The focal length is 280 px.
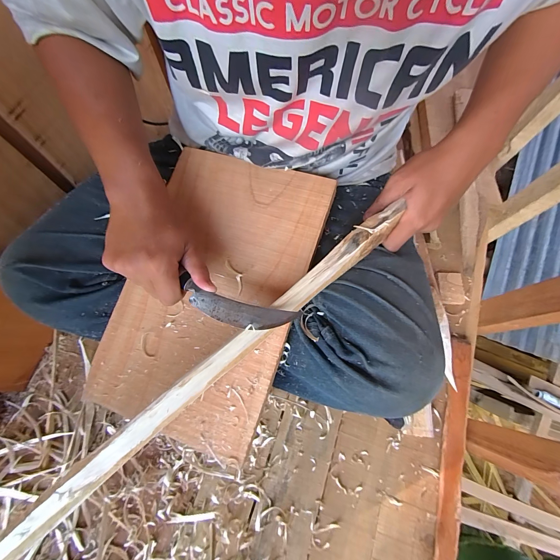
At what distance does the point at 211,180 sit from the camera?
1.141ft

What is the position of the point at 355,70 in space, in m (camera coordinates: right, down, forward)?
(0.063, -0.174, 0.229)

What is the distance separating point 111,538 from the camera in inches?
15.72

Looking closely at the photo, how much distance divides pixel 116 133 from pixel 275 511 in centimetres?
52.8

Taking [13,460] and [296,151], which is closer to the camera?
[296,151]

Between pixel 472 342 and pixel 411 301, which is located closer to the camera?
pixel 411 301

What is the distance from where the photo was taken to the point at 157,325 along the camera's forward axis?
12.47 inches

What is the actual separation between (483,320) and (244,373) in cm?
43.6

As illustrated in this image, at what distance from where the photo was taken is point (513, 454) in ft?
1.142

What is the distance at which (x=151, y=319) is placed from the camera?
12.58 inches

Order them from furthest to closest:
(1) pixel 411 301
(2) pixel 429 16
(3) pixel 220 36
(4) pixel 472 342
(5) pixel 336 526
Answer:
(4) pixel 472 342, (5) pixel 336 526, (1) pixel 411 301, (3) pixel 220 36, (2) pixel 429 16

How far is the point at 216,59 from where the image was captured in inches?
9.06

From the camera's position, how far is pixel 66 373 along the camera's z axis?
0.469 metres

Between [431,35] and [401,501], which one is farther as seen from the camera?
[401,501]

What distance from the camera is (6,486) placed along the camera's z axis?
0.405 meters

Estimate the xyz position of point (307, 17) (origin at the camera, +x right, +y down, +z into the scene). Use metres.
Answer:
(0.019, -0.180, 0.189)

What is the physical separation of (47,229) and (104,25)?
221mm

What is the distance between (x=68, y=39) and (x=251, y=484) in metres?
0.579

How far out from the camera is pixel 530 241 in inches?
50.32

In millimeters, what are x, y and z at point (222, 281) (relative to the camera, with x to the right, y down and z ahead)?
(-66, 2, 319)

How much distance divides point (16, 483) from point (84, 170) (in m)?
0.481

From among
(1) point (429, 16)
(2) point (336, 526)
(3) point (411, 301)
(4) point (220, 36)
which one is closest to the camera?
(1) point (429, 16)

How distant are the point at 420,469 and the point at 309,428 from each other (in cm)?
17.6
